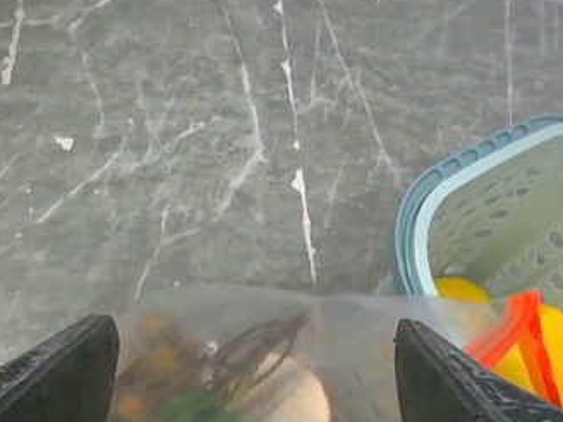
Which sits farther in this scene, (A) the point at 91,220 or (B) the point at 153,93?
(B) the point at 153,93

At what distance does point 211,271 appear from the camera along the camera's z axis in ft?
1.538

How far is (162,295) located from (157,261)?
2.6cm

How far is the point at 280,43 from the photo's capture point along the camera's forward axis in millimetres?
609

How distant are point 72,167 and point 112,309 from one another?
113 millimetres

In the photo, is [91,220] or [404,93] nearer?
[91,220]

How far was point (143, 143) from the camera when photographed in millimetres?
508

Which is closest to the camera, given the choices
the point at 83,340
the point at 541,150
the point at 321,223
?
the point at 83,340

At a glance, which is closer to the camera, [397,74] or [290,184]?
[290,184]

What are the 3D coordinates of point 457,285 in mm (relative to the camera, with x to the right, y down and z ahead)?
(127, 54, 484)

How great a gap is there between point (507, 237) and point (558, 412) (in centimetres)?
39.4

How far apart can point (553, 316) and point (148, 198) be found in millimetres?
292

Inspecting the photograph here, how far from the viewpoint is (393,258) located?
315 millimetres

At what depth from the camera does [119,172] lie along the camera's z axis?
48.9 cm

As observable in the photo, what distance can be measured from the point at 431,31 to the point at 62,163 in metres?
0.395

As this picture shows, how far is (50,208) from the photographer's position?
45.7 cm

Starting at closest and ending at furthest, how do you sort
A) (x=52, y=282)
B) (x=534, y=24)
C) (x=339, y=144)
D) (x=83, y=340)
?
(x=83, y=340)
(x=52, y=282)
(x=339, y=144)
(x=534, y=24)

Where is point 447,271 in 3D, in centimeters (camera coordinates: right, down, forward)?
(12.1, 4.5, 49.2)

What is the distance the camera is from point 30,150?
47.7 cm

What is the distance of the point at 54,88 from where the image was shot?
0.511 m

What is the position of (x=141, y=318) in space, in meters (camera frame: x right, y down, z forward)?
(-0.090, 0.070, 0.431)

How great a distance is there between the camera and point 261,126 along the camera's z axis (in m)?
0.552

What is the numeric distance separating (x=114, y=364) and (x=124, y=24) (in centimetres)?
46.8
